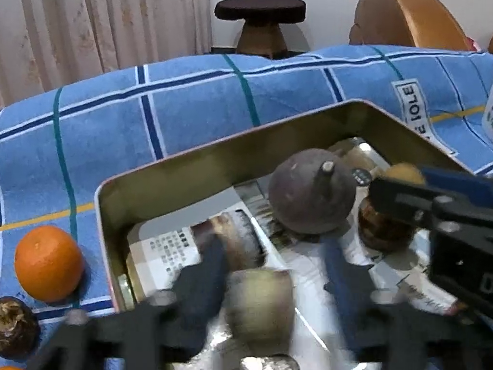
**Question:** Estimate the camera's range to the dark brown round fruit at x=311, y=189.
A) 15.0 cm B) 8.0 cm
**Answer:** A

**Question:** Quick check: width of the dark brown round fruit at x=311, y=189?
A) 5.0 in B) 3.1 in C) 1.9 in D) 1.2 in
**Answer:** C

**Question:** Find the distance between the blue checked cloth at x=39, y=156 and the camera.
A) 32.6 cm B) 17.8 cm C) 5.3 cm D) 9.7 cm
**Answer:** B

